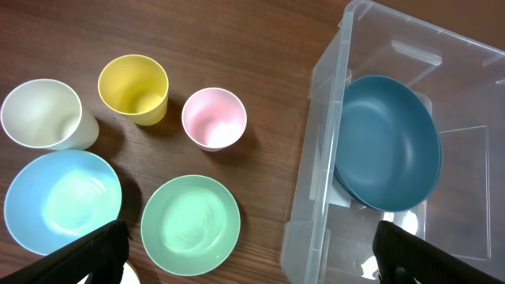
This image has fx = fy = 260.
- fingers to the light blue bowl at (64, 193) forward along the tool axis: 19.4 centimetres
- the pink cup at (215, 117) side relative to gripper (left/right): Left
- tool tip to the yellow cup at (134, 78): 31.4 centimetres
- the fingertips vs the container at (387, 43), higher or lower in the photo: Lower
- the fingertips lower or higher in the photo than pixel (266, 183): Lower
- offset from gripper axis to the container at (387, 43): 19.9 centimetres right, then 3.8 centimetres up
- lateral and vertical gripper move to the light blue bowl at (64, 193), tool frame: 24.4 centimetres left, then 13.2 centimetres down
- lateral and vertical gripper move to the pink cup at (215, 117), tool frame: 5.7 centimetres left, then 6.2 centimetres down
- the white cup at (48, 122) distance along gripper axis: 22.8 centimetres
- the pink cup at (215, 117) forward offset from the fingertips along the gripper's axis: 29.1 centimetres
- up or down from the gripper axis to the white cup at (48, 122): Down
